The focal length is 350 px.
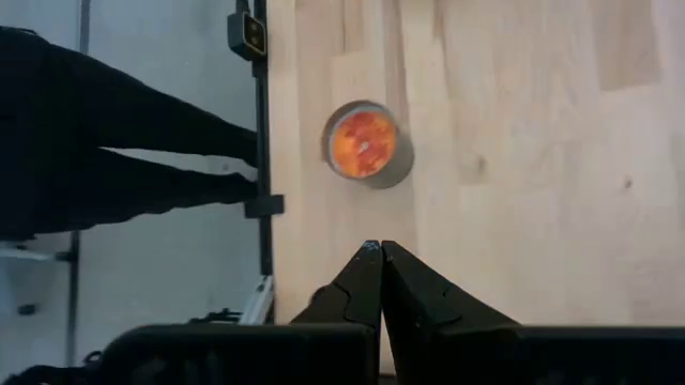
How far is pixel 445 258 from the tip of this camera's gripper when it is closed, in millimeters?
292

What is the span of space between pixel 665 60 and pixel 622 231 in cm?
16.5

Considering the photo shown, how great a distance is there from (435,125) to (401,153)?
2.99 inches

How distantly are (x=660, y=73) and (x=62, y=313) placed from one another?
2388 mm

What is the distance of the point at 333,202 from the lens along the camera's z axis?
1.415 ft

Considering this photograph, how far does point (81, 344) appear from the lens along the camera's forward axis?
169.0cm

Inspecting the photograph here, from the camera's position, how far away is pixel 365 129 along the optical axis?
329mm

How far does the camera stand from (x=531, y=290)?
1.136 feet

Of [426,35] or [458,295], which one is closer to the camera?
[458,295]

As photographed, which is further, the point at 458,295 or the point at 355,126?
the point at 355,126

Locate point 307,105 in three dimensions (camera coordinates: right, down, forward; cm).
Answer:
(-4.9, -11.6, 45.1)

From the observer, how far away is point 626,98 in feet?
1.075

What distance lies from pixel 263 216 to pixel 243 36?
0.230 m

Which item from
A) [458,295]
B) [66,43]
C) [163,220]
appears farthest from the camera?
[66,43]

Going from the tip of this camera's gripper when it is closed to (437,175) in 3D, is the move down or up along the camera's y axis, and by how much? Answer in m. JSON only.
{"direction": "up", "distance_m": 0.038}

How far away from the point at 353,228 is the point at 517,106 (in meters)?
0.226

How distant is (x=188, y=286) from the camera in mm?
1480

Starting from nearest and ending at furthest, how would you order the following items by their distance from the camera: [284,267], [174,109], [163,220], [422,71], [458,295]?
[458,295]
[422,71]
[284,267]
[174,109]
[163,220]

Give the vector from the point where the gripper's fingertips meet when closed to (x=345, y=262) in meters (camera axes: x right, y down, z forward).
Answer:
(-0.010, 0.066, 0.311)

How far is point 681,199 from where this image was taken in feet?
1.012

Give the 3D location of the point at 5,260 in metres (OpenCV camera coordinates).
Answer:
(-1.944, 0.383, 1.953)

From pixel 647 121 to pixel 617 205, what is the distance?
84 mm

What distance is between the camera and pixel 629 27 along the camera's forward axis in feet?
1.083

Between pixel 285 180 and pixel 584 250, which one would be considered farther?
pixel 285 180

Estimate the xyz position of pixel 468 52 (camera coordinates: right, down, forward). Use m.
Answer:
(0.138, -0.157, 0.382)

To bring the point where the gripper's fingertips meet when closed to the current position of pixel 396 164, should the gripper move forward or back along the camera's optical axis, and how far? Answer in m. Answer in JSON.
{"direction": "forward", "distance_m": 0.235}

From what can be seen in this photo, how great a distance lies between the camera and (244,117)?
149.1 cm
